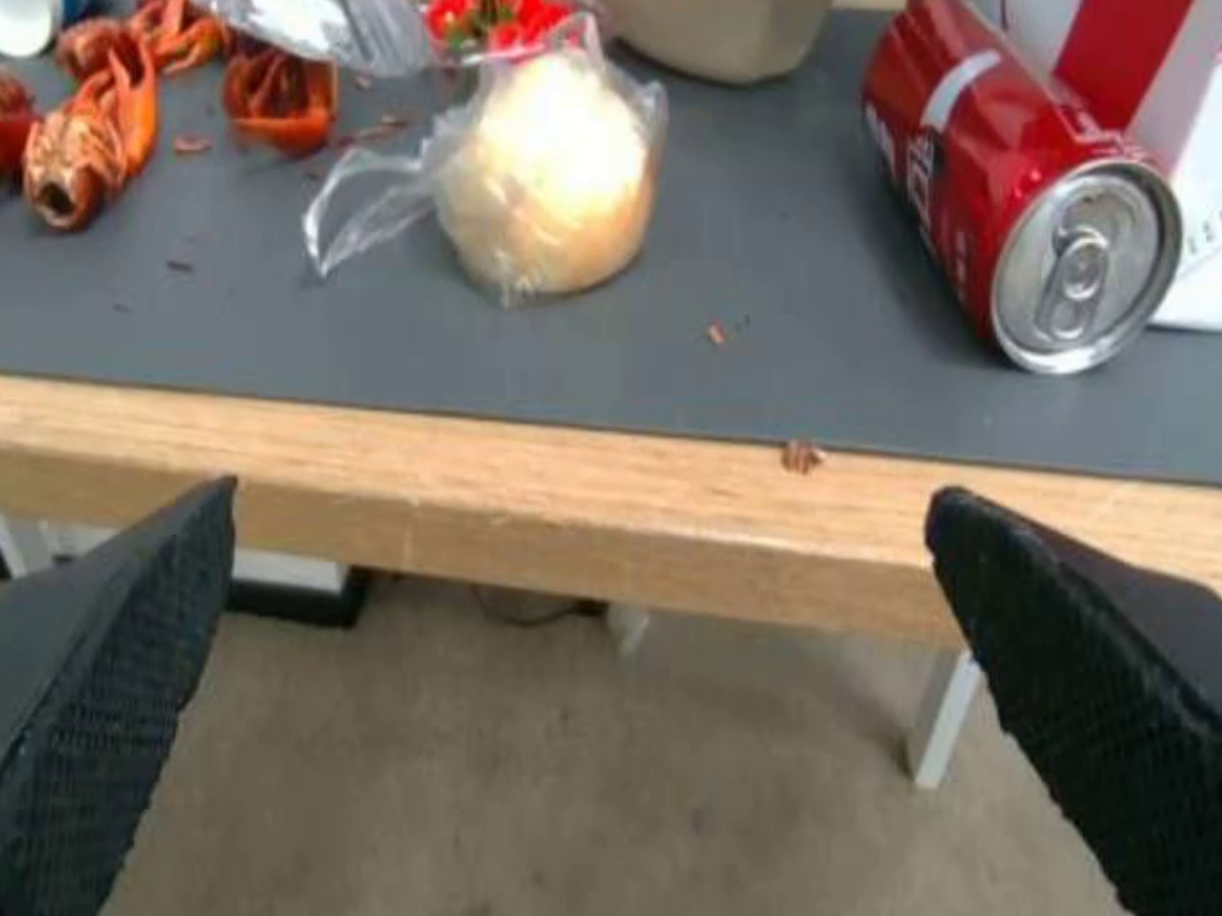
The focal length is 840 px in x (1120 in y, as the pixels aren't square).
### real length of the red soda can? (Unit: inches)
~5.5 inches

